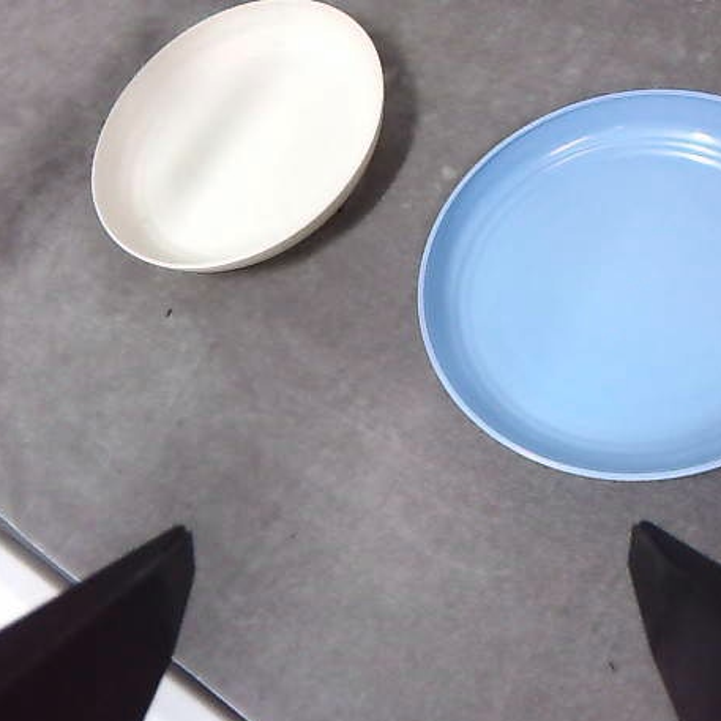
Q1. How far in front of the tool tip does the blue plate @ 646,272 sit along the tool axis, ignoring sideways offset in centimeters? Format: JSON
A1. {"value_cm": 23.7}

Q2. Teleop check — nudging the hand 20 centimeters forward, would it still be short of the white plate @ 239,138? Format: JSON
A2. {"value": true}

Q3. Before grasping the blue plate @ 646,272, should you move the gripper right? Format: JSON
A3. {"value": true}

Q4. vertical distance from gripper axis to the white plate @ 239,138 (end-effector frame) in centimeters? Format: JSON Positive means down.
A4. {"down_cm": -4.9}

Q5. The white plate @ 239,138 sits on which side of the fingers, left or right? Format: JSON
A5. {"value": "left"}

